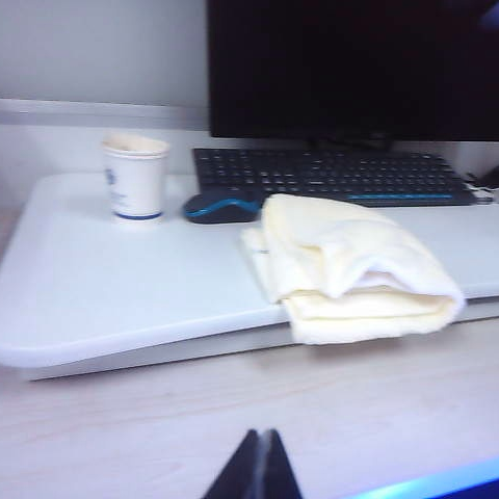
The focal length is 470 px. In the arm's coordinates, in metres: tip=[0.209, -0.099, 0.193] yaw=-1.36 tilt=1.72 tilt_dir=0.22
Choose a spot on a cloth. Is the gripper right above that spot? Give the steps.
Cloth: at (351, 278)
Where the gripper would land: below the image
Offset right in the image ≈ 0.048 m
Offset up in the image ≈ 0.292 m
Image right, in the arm's axes = (cos(yaw), sin(yaw)) = (cos(-1.36), sin(-1.36)) = (0.209, -0.978)
Image up, in the arm's axes = (-sin(yaw), cos(yaw)) = (0.978, 0.209)
Move = offset right × image right + offset up × image up = 0.048 × (0.209, -0.978) + 0.292 × (0.978, 0.209) = (0.296, 0.014) m
Goal = tip + move = (0.209, -0.099) + (0.296, 0.014) = (0.505, -0.085) m
Length of the move = √(0.296² + 0.014²) = 0.296 m
Lined up (within 0.02 m)? 0.296 ≥ 0.02, so no
